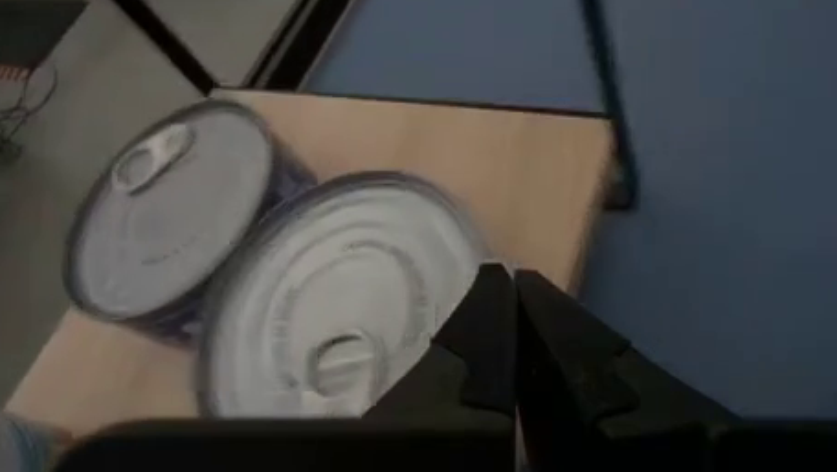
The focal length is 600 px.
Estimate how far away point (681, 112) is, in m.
0.23
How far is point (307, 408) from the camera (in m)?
0.14
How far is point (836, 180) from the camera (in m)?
0.20
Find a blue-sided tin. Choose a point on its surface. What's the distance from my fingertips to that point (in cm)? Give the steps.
Where the fingertips would meet: pixel (523, 302), depth: about 11.0 cm
Blue-sided tin: pixel (200, 175), depth: about 20.2 cm
Forward = object depth - fingertip depth = 20.2 - 11.0 = 9.2 cm
Right of the fingertips: about -10.1 cm
Down from the fingertips: about -2.7 cm
Total distance = sqrt(forward^2 + right^2 + down^2) = sqrt(9.2^2 + (-10.1)^2 + (-2.7)^2) = 13.9 cm
